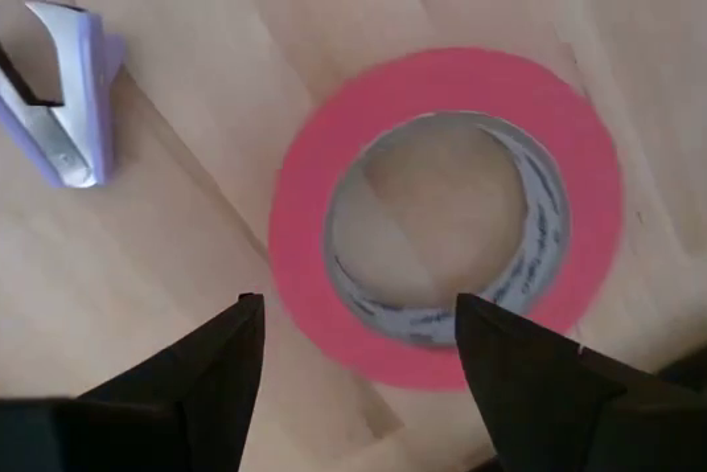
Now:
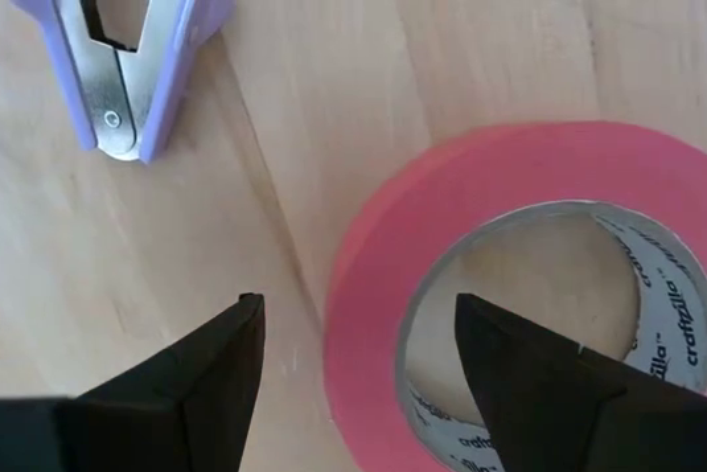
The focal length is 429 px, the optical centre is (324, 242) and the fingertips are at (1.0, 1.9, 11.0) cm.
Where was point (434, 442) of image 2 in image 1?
[383, 326]
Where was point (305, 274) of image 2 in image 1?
[253, 229]
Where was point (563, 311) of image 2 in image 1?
[462, 198]
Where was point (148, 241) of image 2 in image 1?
[127, 239]
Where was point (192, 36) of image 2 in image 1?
[100, 82]
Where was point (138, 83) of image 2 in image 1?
[74, 127]
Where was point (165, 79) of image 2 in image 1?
[93, 119]
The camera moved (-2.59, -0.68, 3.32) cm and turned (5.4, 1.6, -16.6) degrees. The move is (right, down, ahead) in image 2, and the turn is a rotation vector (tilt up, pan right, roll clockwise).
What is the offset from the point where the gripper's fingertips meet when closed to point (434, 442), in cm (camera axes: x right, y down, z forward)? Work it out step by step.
Same point in image 1: (383, 326)
Lens distortion: small
Corrected for the turn = (383, 326) rotated by (-5.4, -1.6, 16.6) degrees = (339, 380)
Shift in x = 339 − 434 = -95 px
Pixels from centre = 339 − 324 = 15 px
Depth = (focal length × move right − pixels from centre × move ahead) ÷ shift = (429 × (-2.59) − 15 × 3.32) ÷ (-95) = (-1111.11 − 49.8) ÷ (-95) = -1160.91 ÷ (-95) = 12.2 cm
Right of the camera = (x − centre x) × depth ÷ focal length = (434 − 324) × 12.2 ÷ 429 = 3.1 cm
Down from the camera = (y − centre y) × depth ÷ focal length = (442 − 242) × 12.2 ÷ 429 = 5.7 cm
Offset = (right, down, depth) − fingertips = (3.1, 5.7, 12.2) − (1.0, 1.9, 11.0) = (2.1, 3.8, 1.2) cm
Between the fingers? no
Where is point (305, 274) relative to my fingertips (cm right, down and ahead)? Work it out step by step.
Same point in image 1: (253, 229)
Lens distortion: small
Corrected for the turn = (253, 229) rotated by (-5.4, -1.6, 16.6) degrees = (242, 247)
Shift in x = 242 − 305 = -63 px
Pixels from centre = 242 − 324 = -82 px
Depth = (focal length × move right − pixels from centre × move ahead) ÷ shift = (429 × (-2.59) − (-82) × 3.32) ÷ (-63) = (-1111.11 − (-272.24)) ÷ (-63) = -838.87 ÷ (-63) = 13.3 cm
Right of the camera = (x − centre x) × depth ÷ focal length = (305 − 324) × 13.3 ÷ 429 = -0.6 cm
Down from the camera = (y − centre y) × depth ÷ focal length = (274 − 242) × 13.3 ÷ 429 = 1.0 cm
Offset = (right, down, depth) − fingertips = (-0.6, 1.0, 13.3) − (1.0, 1.9, 11.0) = (-1.6, -0.9, 2.3) cm
Between the fingers? no
